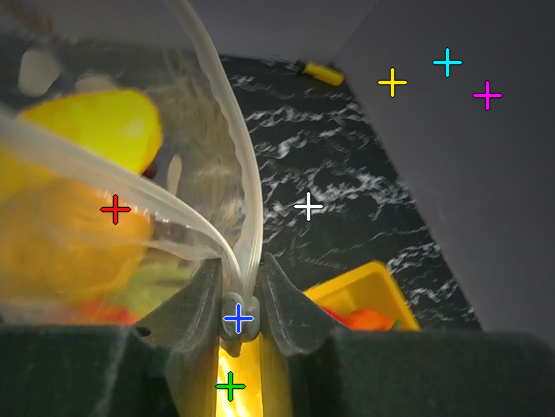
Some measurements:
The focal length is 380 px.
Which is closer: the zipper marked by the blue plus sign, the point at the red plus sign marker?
zipper marked by the blue plus sign

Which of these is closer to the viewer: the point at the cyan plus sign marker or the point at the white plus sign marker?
point at the white plus sign marker

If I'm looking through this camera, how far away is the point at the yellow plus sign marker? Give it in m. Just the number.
0.669

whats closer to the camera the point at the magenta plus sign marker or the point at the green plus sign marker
point at the green plus sign marker

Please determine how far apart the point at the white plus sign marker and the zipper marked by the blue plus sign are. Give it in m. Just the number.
0.408

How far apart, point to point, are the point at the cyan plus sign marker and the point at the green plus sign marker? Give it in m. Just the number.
0.555

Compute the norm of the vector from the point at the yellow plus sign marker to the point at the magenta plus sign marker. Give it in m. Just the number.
0.155

